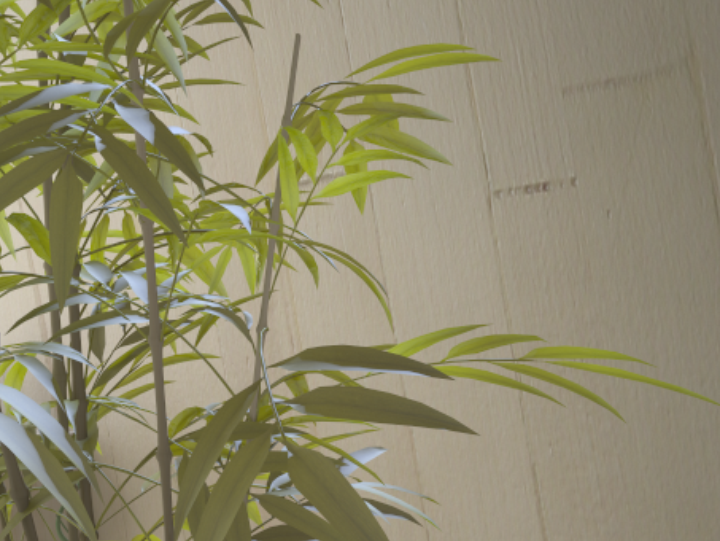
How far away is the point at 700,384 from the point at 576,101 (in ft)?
0.89

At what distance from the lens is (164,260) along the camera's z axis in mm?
1261

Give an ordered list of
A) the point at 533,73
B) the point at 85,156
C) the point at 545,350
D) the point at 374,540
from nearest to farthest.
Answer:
the point at 374,540 < the point at 545,350 < the point at 85,156 < the point at 533,73

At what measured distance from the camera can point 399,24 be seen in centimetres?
146

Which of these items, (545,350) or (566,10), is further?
(566,10)

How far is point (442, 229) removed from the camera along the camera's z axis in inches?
57.2

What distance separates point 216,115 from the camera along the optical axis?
1.75 m

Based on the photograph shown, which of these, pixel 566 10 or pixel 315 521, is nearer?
pixel 315 521

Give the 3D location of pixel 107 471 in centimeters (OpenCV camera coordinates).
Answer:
(-39, 31, 215)

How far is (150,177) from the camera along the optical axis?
72 centimetres

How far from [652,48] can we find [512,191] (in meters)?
0.21

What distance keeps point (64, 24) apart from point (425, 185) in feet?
1.83

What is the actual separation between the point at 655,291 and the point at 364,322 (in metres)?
0.41

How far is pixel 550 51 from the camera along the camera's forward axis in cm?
130

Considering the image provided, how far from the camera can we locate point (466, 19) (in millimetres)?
1378

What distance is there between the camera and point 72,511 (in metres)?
0.69

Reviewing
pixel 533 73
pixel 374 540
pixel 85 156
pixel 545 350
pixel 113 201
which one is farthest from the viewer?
pixel 533 73

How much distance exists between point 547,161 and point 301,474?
638 millimetres

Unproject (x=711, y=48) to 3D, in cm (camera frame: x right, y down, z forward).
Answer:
(28, -18, 116)

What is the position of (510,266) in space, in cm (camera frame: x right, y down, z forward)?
(14, 0, 138)

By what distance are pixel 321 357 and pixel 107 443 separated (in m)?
1.37

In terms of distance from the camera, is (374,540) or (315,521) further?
(315,521)

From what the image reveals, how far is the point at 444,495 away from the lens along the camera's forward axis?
1515mm
